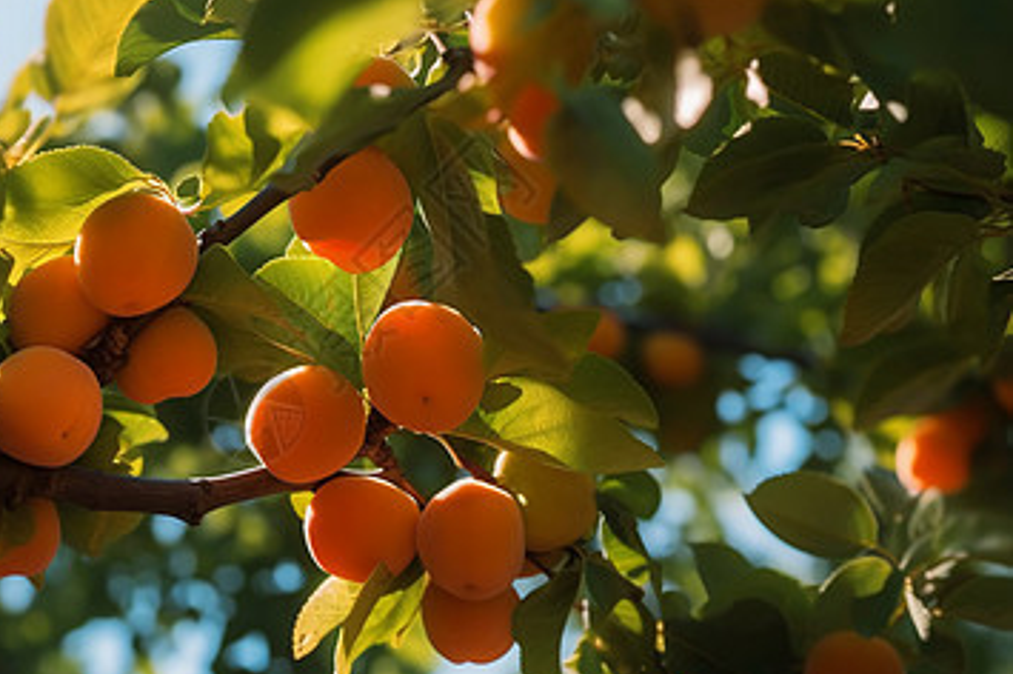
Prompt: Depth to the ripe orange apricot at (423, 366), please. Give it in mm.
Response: 677 mm.

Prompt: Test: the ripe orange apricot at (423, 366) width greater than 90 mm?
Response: Nope.

